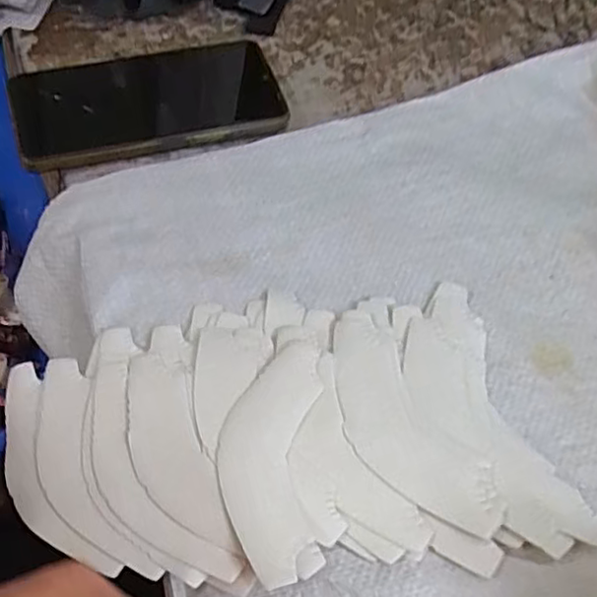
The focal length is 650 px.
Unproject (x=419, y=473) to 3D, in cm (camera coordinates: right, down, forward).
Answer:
(5.3, 7.9, 29.5)

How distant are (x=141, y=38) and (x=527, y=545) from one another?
15.37 inches

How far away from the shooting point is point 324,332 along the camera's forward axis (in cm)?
33.4

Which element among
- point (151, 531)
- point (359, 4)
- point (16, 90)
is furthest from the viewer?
point (359, 4)

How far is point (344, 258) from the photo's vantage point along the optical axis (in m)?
0.371

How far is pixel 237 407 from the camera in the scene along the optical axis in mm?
297

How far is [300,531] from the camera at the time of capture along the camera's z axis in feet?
0.876

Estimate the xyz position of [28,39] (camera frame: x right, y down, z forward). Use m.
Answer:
(-0.185, -0.173, 0.449)

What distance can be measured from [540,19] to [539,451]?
33.5cm

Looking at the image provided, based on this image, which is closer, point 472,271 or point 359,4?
point 472,271

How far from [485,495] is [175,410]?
142 millimetres

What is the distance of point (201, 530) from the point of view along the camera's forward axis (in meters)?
0.265

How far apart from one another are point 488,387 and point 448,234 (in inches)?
3.76

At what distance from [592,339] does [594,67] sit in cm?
19.7

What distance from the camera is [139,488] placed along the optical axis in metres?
0.274

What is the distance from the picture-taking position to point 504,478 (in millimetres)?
299

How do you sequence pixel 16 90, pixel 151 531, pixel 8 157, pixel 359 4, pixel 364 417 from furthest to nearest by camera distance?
1. pixel 8 157
2. pixel 359 4
3. pixel 16 90
4. pixel 364 417
5. pixel 151 531

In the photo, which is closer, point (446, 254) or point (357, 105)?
point (446, 254)

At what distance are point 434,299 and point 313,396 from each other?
0.306ft

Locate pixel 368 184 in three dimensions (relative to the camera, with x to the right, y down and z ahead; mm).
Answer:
(37, -62, 405)

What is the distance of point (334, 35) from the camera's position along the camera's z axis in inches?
19.28

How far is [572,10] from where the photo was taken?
1.750 ft
